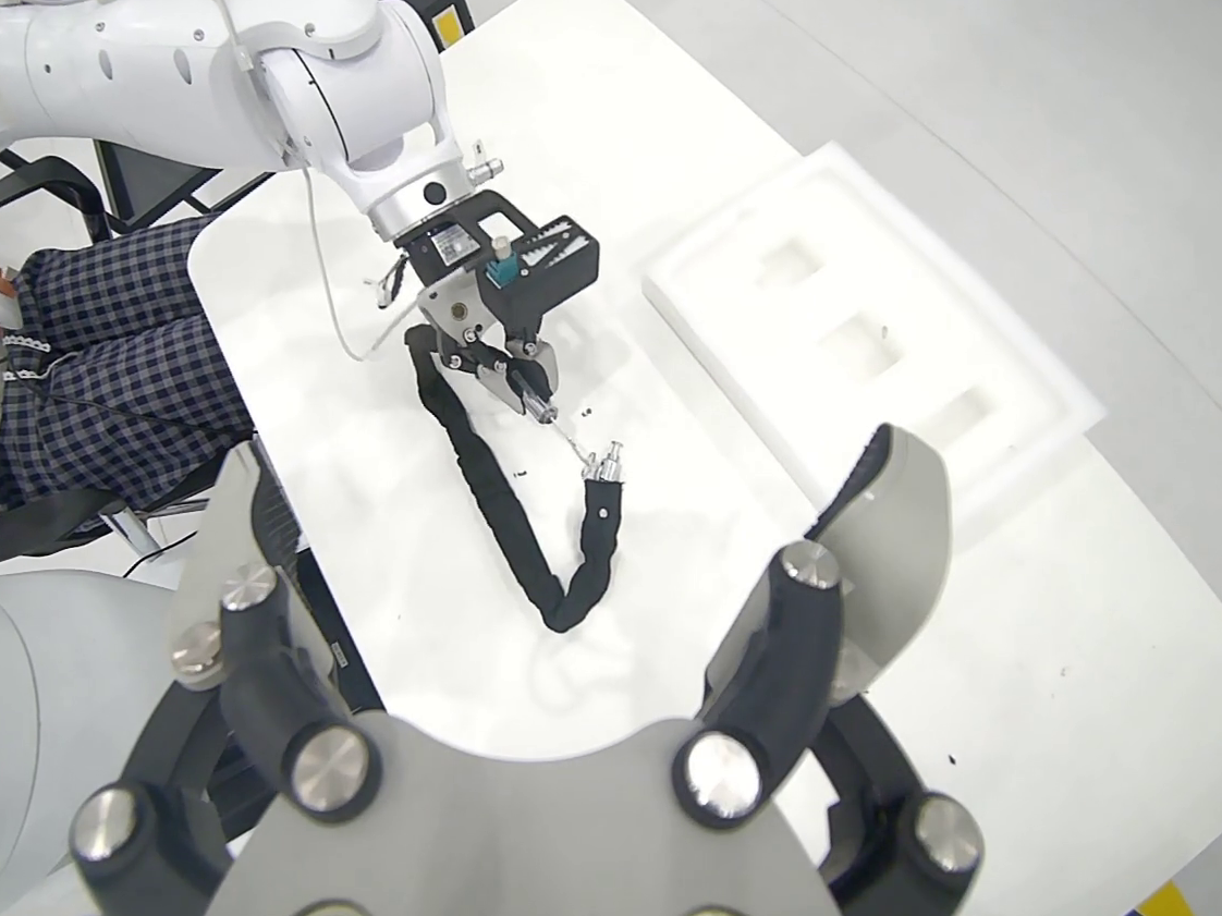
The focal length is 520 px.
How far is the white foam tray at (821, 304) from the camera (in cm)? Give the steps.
Real span ≈ 33.7 cm
Opposite edges: (725, 208), (1007, 507)
Span in the image = √((1007 - 725)² + (507 - 208)²) = 411 px
Depth = focal length · real span / span in the image = 520 · 33.7 / 411 = 42.6 cm
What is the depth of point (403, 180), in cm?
32.8
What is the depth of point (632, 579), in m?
0.44
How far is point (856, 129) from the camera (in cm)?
115.7
